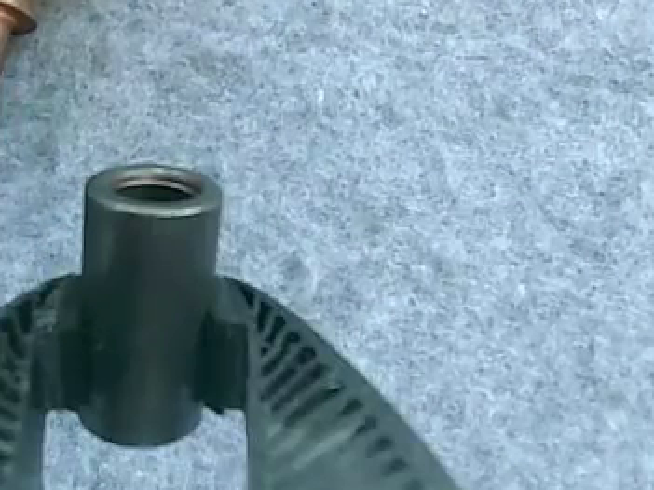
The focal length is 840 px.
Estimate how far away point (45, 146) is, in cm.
19.4
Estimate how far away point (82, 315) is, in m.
0.117
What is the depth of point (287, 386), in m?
0.102
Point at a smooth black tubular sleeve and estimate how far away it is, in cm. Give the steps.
Pixel: (146, 284)
Opposite edges: (131, 446), (160, 168)
Span in the image = √((160 − 131)² + (446 − 168)²) = 280 px
Real span ≈ 3.9 cm
Depth = focal length × real span ÷ span in the image = 840 × 3.9 ÷ 280 = 11.7 cm
